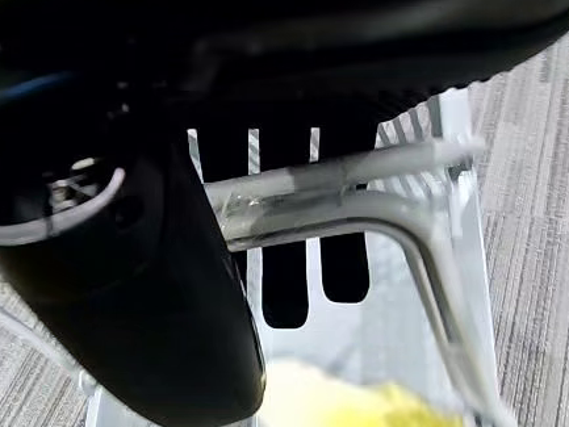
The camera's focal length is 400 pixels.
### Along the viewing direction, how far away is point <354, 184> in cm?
9.4 cm

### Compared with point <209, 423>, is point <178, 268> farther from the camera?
no

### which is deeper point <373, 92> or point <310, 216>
point <310, 216>

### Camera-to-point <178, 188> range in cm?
6.0 cm

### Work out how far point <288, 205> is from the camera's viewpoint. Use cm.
9.3 cm

